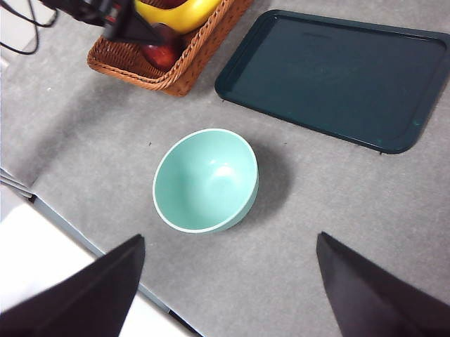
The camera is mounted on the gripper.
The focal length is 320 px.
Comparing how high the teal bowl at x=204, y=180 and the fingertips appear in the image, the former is higher.
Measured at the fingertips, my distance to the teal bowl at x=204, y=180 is 10.4 inches.
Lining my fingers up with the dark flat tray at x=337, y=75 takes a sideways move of 5.1 inches right.
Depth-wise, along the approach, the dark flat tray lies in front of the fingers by 11.9 inches.
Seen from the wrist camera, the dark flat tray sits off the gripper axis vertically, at 1.4 inches up.
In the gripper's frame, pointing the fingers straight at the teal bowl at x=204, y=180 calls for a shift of 1.2 inches left and 3.2 inches down.
